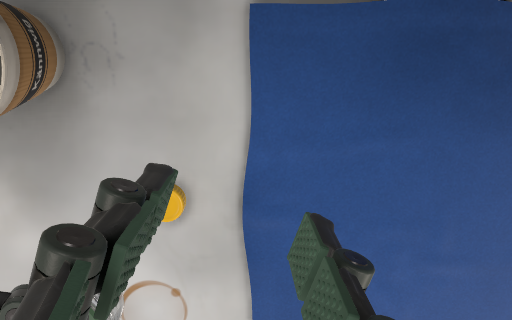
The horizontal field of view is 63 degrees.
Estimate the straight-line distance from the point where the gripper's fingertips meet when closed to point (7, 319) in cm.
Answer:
13.9

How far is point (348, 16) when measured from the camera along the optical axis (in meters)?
0.318

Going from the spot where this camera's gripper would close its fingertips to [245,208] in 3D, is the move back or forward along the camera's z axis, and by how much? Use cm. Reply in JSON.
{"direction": "forward", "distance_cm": 18.7}

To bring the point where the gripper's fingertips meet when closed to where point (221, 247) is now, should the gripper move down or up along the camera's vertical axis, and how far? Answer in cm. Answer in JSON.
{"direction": "down", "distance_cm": 4.7}

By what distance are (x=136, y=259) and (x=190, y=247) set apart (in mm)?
243

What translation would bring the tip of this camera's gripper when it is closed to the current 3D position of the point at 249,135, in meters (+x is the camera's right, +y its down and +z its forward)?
(0.004, -0.050, 0.178)

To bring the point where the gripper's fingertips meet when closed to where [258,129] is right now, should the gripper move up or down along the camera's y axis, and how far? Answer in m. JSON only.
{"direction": "up", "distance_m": 0.054}

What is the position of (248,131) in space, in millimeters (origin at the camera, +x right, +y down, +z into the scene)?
(-6, -23, 345)

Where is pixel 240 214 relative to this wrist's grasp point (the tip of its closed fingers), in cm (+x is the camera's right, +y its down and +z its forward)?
(-0.4, 1.7, 19.6)

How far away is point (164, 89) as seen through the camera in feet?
1.096

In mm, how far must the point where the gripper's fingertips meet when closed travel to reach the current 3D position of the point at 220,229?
203

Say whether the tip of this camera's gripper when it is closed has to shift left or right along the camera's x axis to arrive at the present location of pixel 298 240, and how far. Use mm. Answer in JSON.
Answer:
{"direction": "right", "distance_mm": 28}

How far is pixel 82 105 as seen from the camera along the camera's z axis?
0.336 m

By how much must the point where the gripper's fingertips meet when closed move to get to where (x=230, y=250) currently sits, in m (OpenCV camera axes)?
(-0.013, 0.050, 0.205)

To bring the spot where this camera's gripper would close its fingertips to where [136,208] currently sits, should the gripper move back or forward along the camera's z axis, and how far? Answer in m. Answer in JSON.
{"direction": "back", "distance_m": 0.035}

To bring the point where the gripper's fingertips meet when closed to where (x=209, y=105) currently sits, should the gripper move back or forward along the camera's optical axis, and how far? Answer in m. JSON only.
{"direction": "forward", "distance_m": 0.171}

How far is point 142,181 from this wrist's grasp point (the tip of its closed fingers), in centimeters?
4.1

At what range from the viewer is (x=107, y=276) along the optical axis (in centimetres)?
11.2

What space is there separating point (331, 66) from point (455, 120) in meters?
0.112

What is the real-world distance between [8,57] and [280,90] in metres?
0.186
